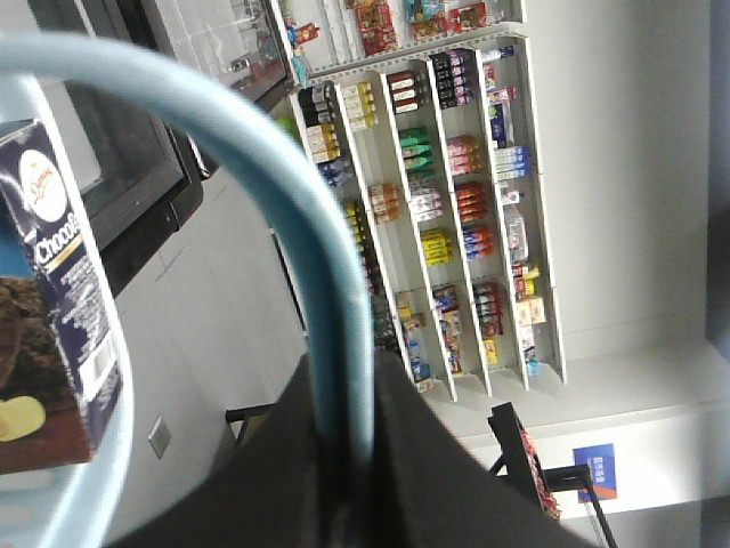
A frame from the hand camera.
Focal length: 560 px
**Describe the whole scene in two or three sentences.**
The view is tilted and shows the inside of what looks like a shop, with shelves full of colourful bottles, cans and packages along a pale floor. A blurry light blue curved band crosses the foreground, and a dark brown box with white lettering is at the left edge. A blue sign is visible near the lower right.

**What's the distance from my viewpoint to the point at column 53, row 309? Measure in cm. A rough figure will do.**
21 cm, roughly.

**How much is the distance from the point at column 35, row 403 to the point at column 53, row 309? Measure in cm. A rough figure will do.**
About 4 cm.

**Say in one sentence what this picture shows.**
It shows a tilted view of a shop-like space with stocked shelves, seen past a light blue curved band and a dark brown box up close.

